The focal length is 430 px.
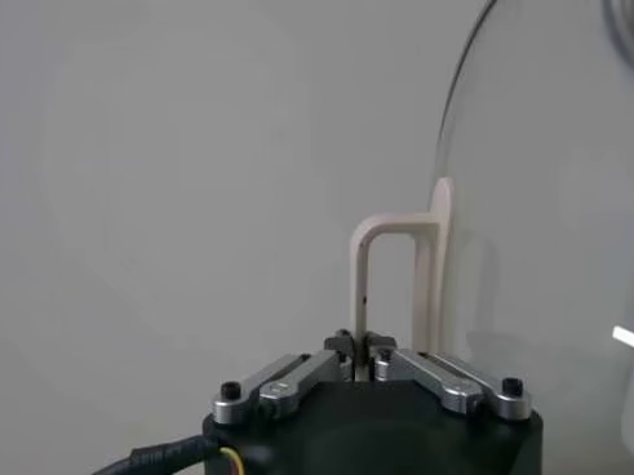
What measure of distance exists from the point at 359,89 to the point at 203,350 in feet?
1.394

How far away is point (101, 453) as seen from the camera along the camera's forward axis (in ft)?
2.306

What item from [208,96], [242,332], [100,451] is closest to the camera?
[208,96]

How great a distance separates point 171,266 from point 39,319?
23.7 cm

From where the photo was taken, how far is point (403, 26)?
480 millimetres

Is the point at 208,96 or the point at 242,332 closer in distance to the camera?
the point at 208,96

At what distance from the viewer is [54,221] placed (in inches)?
23.83

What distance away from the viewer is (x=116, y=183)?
0.577m

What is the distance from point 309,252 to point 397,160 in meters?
0.164

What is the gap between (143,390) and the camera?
2.173 ft

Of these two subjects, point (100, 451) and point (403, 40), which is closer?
point (403, 40)

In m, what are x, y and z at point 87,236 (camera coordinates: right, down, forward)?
(-0.321, -0.001, 0.605)

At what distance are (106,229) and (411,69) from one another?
1.489 feet

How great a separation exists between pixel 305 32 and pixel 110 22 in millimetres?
239

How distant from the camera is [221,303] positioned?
1.989ft

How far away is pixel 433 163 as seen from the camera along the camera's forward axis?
513mm

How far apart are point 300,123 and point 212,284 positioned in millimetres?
253

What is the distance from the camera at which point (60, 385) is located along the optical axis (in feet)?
2.228

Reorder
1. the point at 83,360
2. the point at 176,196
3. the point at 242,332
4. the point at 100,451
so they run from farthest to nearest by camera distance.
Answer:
1. the point at 100,451
2. the point at 83,360
3. the point at 242,332
4. the point at 176,196

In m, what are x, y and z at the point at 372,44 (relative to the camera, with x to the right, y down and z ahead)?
(0.065, -0.224, 0.490)

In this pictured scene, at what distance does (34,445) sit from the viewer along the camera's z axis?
0.723m

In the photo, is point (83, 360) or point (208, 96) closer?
point (208, 96)

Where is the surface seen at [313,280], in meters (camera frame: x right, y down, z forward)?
(-0.005, 0.058, 0.577)
